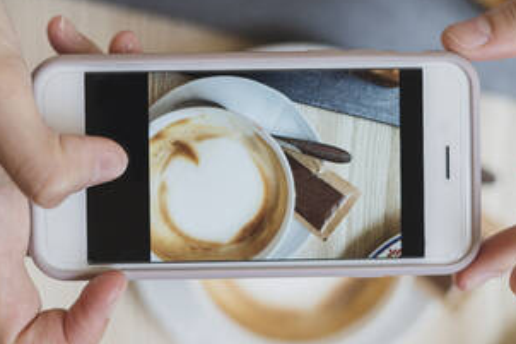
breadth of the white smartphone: 3.0 inches
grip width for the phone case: 2.9 inches
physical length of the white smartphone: 6.0 inches
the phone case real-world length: 5.8 inches
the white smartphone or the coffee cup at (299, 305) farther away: the coffee cup
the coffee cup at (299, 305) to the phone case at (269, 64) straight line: 5.4 inches
